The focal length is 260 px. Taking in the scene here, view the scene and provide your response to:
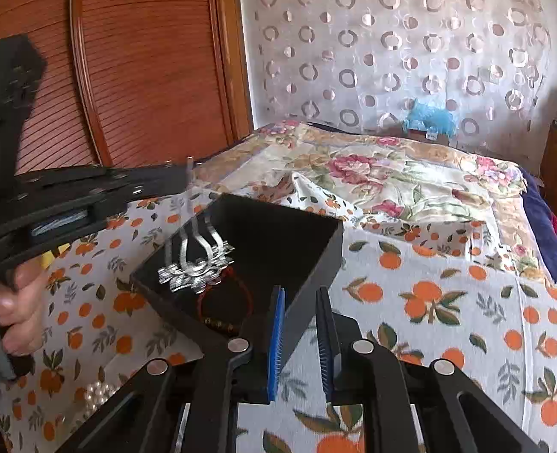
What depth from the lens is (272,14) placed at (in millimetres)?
1606

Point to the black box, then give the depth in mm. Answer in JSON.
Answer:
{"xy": [322, 259], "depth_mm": 178}

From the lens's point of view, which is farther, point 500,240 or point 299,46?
point 299,46

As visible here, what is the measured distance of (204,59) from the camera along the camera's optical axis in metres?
1.023

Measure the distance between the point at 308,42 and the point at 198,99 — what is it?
3.780ft

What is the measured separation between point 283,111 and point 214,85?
1080 mm

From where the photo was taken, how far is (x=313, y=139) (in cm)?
128.5

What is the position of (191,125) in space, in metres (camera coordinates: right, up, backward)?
(-0.404, 0.460, -1.102)

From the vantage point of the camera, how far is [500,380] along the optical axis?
119 millimetres

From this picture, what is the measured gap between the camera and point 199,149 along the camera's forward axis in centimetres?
118.8

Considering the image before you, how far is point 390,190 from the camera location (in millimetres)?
853

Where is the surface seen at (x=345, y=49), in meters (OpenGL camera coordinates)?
(0.462, 1.301, -1.567)

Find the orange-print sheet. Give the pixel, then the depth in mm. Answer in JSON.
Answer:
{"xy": [451, 327], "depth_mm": 169}

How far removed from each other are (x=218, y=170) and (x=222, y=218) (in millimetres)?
778

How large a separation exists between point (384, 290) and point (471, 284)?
8.8 cm

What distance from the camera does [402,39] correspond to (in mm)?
1326

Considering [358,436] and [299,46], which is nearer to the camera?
[358,436]

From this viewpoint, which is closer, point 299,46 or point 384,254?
point 384,254

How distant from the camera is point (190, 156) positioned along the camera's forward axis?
3.759ft
